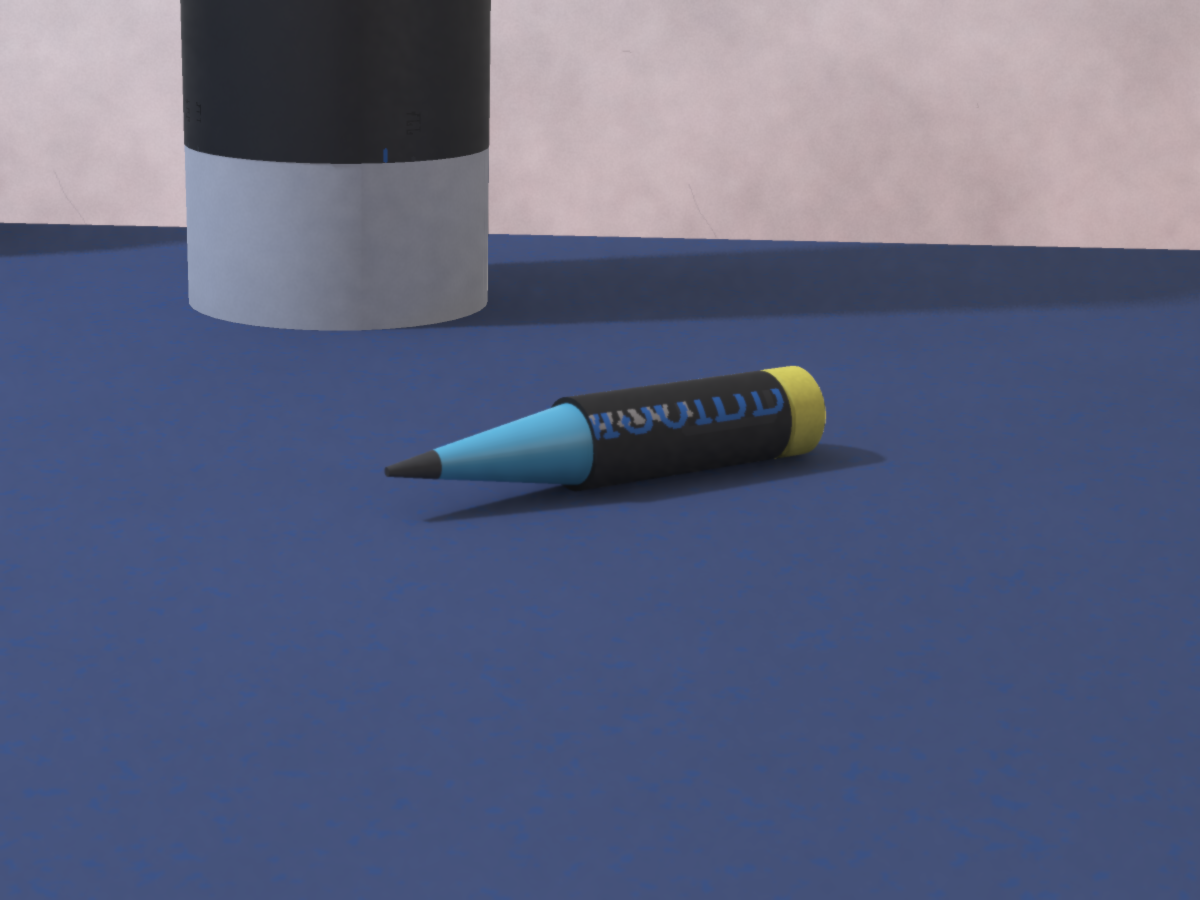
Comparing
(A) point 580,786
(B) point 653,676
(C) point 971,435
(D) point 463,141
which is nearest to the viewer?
(A) point 580,786

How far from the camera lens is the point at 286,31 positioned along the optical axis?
1.645 feet

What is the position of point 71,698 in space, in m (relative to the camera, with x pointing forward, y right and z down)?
(0.290, -0.071, 0.033)

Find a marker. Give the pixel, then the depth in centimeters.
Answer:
[640, 433], 38.8 centimeters

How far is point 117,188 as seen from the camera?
2.755 ft

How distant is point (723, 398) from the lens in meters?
0.400

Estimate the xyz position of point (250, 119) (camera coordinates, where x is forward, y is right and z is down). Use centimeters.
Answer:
(50.9, -8.2, -7.8)

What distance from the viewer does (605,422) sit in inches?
15.14

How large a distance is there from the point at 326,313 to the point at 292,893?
29.4cm

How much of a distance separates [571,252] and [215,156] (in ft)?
0.461

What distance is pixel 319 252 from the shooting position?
51.4 cm

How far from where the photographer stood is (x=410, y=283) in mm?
522

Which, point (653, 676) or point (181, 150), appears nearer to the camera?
point (653, 676)

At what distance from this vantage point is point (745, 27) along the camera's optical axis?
0.823 meters

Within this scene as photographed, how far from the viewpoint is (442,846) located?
9.82 inches

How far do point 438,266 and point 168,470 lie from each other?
0.143 meters

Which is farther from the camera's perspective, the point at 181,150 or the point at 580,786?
the point at 181,150
